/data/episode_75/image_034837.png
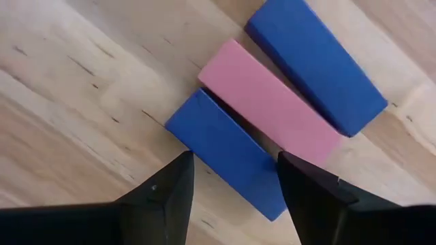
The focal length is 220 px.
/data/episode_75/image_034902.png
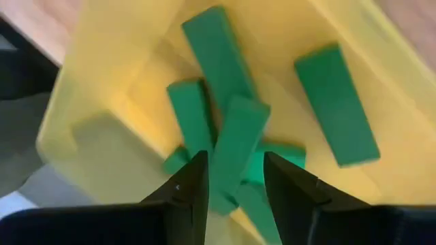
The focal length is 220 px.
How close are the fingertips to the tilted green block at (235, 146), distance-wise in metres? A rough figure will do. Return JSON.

{"estimate_m": 0.04}

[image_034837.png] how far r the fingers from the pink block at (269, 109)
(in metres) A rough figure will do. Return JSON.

{"estimate_m": 0.03}

